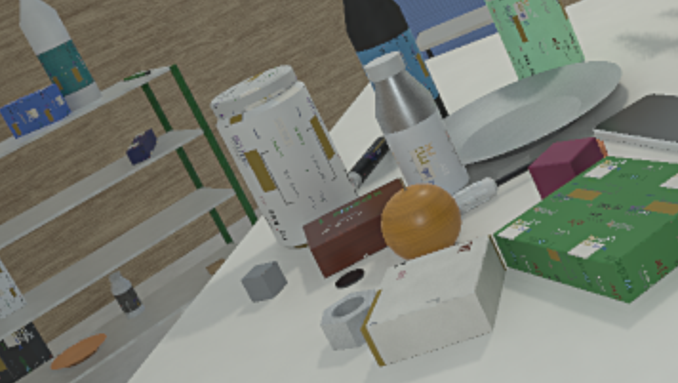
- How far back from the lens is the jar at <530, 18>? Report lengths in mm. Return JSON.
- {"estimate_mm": 1004}
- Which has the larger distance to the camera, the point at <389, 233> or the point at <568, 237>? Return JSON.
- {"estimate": "point at <389, 233>"}
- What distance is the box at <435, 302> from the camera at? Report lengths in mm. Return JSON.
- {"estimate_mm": 616}
